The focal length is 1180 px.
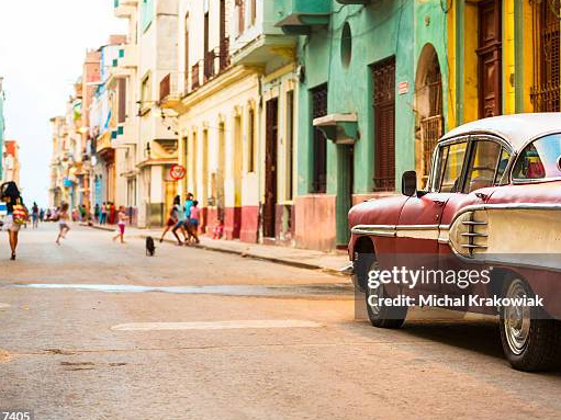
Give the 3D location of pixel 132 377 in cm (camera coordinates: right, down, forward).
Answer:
(-100, 113, 797)

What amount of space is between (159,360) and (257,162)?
1066 inches

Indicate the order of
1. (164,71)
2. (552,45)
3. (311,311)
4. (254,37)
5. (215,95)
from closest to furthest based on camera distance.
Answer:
(311,311)
(552,45)
(254,37)
(215,95)
(164,71)

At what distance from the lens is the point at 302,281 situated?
18.9 metres

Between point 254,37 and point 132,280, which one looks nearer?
point 132,280

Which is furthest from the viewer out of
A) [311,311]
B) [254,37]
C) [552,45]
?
[254,37]

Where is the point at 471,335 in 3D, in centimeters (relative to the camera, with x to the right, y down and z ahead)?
(174, 114, 1072)

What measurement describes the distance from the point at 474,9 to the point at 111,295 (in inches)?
345

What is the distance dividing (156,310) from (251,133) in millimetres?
24475

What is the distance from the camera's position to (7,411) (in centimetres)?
671

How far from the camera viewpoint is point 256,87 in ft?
118

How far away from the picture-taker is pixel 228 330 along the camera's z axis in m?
10.8

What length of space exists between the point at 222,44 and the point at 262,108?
5.01 metres

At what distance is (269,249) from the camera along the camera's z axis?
30.2m

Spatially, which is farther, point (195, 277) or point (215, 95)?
point (215, 95)

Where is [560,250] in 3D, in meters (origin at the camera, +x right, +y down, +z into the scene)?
(1.77, 0.26, 7.43)

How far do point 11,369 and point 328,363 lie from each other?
7.45 ft

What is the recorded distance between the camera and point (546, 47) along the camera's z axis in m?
17.7

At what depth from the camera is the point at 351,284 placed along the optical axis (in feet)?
59.7

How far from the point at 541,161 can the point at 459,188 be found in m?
1.24

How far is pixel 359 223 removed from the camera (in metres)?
11.6

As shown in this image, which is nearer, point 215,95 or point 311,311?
point 311,311

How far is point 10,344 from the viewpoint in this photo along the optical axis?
9836 millimetres
